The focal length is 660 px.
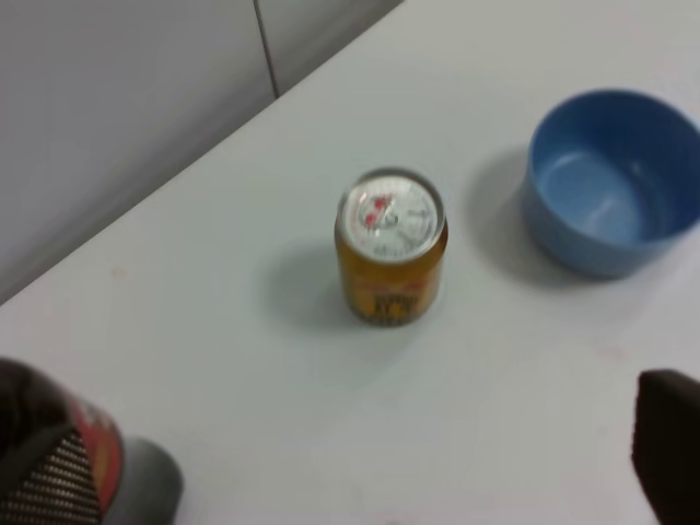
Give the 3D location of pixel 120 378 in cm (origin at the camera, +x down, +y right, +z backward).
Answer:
(7.7, -14.4, -42.4)

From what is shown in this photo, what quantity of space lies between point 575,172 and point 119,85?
1.031ft

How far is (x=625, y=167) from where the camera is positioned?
461 millimetres

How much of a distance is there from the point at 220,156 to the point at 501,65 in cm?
22.8

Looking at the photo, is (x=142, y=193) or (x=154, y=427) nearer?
(x=154, y=427)

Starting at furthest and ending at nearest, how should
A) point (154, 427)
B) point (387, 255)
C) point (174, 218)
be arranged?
point (174, 218), point (154, 427), point (387, 255)

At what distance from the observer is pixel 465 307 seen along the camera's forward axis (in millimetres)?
432

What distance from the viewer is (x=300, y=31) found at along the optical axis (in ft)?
1.82

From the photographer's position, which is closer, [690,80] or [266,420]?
[266,420]

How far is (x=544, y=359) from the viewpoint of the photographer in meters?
0.41

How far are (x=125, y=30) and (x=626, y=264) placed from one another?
1.118 ft

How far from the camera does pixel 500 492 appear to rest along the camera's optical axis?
0.38 meters

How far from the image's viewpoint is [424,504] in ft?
1.25

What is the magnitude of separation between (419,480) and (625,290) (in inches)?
7.09

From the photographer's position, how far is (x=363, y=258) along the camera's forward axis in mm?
357

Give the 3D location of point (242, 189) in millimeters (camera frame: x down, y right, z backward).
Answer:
(-49, -77, -483)

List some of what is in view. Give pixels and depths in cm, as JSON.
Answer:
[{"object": "can", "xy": [389, 246], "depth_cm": 35.6}]

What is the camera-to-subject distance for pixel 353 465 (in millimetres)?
392
